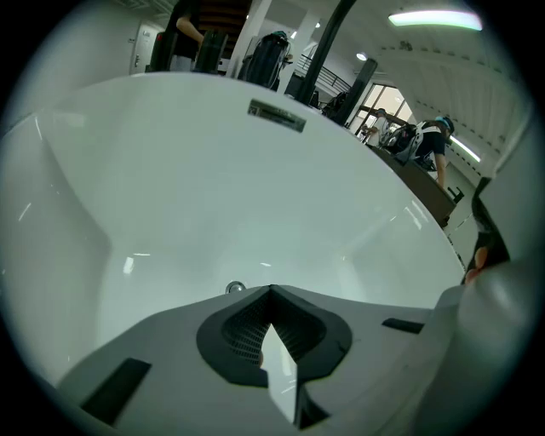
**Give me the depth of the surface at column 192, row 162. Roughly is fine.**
224 millimeters

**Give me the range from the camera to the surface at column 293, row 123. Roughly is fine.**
209 millimeters

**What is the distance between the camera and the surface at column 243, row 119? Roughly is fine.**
191 millimeters

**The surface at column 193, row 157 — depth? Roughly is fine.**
218 millimeters

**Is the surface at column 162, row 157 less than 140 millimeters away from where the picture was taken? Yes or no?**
no

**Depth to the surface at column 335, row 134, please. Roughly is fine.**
234 millimeters

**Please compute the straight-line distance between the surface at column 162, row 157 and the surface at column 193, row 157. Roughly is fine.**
69 millimeters

